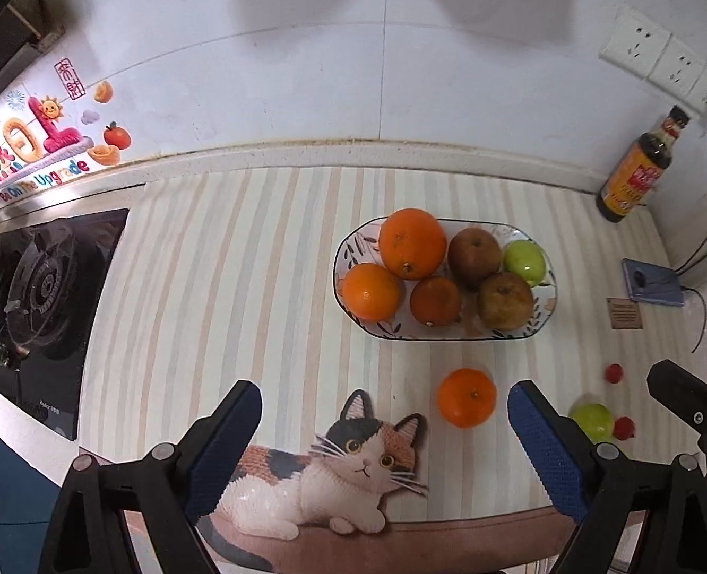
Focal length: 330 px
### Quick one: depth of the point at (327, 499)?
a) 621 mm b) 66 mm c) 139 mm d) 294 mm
d

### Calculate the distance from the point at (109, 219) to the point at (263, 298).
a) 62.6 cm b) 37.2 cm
b

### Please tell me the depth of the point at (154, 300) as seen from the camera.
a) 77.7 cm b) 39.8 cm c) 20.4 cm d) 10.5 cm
b

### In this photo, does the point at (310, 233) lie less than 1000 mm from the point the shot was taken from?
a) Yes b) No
a

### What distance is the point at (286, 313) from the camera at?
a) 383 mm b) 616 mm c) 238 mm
a

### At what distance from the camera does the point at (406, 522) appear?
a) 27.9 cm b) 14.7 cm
a

